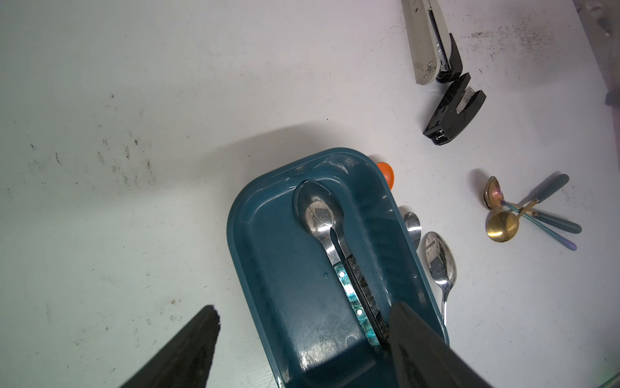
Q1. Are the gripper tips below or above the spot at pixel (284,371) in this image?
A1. above

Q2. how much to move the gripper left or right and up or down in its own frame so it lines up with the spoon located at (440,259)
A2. 7.1 inches to the right, 4.7 inches down

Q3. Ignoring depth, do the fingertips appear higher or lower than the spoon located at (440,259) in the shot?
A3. lower

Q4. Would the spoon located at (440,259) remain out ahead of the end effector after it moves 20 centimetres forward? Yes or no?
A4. no

